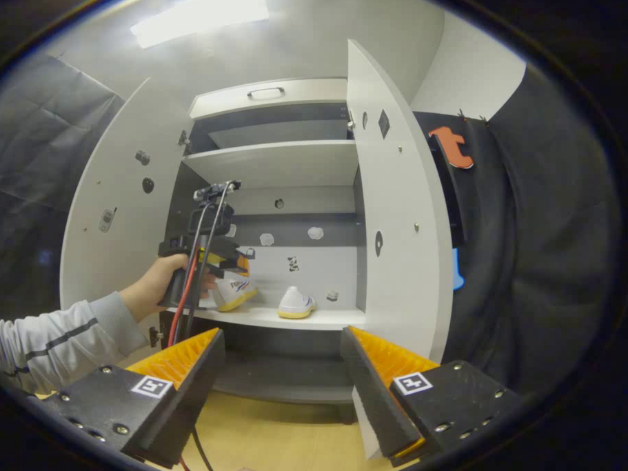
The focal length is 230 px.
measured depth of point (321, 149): 529 mm
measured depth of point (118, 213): 291 mm
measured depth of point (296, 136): 698 mm
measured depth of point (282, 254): 702 mm
